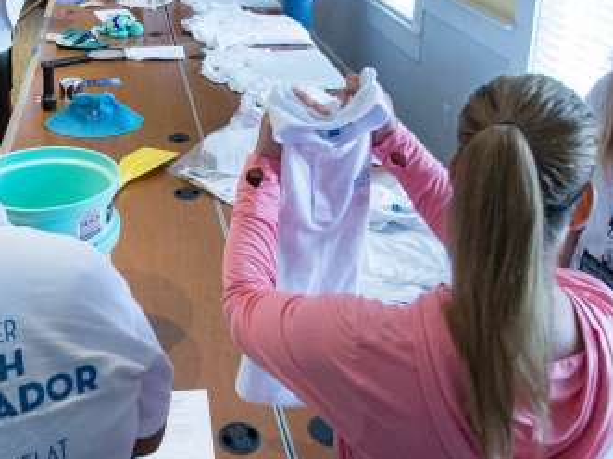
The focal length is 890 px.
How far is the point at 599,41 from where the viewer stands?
3.08 m

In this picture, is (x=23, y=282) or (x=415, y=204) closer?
(x=23, y=282)

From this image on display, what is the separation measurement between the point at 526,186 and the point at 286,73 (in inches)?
107

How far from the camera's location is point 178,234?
2.21m

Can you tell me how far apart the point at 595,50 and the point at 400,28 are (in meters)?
1.95

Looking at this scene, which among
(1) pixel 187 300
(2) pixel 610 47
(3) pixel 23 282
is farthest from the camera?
(2) pixel 610 47

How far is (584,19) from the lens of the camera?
3211mm

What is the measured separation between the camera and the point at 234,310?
1138 mm

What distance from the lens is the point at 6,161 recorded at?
1830 millimetres

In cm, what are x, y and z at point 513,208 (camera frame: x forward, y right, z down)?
(89, 19, -2)

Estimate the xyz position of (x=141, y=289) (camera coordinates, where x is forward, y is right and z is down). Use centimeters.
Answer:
(193, -37, 13)

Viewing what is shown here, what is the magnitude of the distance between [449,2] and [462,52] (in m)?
0.26

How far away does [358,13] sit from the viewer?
5.96 m

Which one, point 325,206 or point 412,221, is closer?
point 325,206

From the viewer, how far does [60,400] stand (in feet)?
2.95

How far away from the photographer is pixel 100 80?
3.39m

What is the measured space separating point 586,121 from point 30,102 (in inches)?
96.8

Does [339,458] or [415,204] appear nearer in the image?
[339,458]

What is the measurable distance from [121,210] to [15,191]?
477mm

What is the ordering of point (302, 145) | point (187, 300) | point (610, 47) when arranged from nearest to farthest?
point (302, 145), point (187, 300), point (610, 47)

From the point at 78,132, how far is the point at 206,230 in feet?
2.66

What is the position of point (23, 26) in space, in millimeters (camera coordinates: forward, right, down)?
(7549, -2477, -1785)

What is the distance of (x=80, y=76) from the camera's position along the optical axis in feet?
11.4
